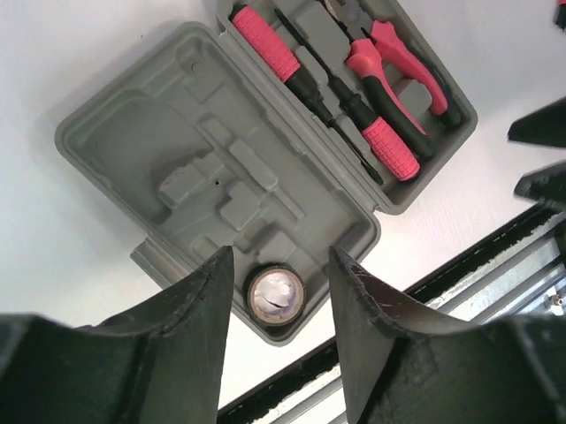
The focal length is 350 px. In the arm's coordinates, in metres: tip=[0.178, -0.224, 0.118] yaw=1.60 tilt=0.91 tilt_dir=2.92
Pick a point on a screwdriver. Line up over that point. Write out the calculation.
Screwdriver: pixel (266, 41)
Going straight down, the gripper lands at: (239, 238)
Offset right in the image ≈ 0.016 m
Offset up in the image ≈ 0.135 m
Image right, in the arm's axes = (cos(yaw), sin(yaw)) = (cos(1.60), sin(1.60)) = (-0.029, 1.000)
Image up, in the arm's axes = (-sin(yaw), cos(yaw)) = (-1.000, -0.029)
Move = offset right * image right + offset up * image up = 0.016 * (-0.029, 1.000) + 0.135 * (-1.000, -0.029) = (-0.135, 0.012) m
New position = tip + move = (0.178, -0.224) + (-0.135, 0.012) = (0.043, -0.212) m
Length of the move = sqrt((-0.135)^2 + 0.012^2) = 0.136 m
Already lined up (within 0.02 m)? 0.136 >= 0.02, so no
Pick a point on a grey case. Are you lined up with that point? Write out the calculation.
Grey case: pixel (199, 143)
Going straight down, the gripper lands at: (239, 238)
Offset right in the image ≈ -0.027 m
Offset up in the image ≈ 0.067 m
Image right, in the arm's axes = (cos(yaw), sin(yaw)) = (cos(1.60), sin(1.60)) = (-0.029, 1.000)
Image up, in the arm's axes = (-sin(yaw), cos(yaw)) = (-1.000, -0.029)
Move = offset right * image right + offset up * image up = -0.027 * (-0.029, 1.000) + 0.067 * (-1.000, -0.029) = (-0.066, -0.029) m
New position = tip + move = (0.178, -0.224) + (-0.066, -0.029) = (0.112, -0.253) m
Length of the move = sqrt((-0.066)^2 + (-0.029)^2) = 0.072 m
Lined up (within 0.02 m)? 0.072 >= 0.02, so no
